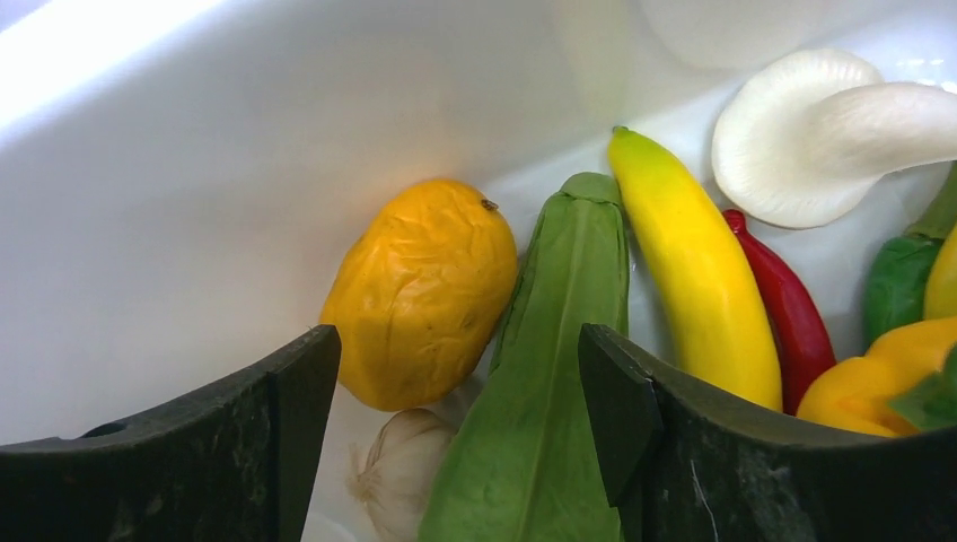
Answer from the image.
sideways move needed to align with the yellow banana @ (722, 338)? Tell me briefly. From here, 86 millimetres to the right.
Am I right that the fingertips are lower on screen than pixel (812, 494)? No.
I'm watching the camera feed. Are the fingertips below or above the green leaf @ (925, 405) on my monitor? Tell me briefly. In the frame, the fingertips are above the green leaf @ (925, 405).
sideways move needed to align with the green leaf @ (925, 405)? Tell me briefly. From here, 116 millimetres to the right.
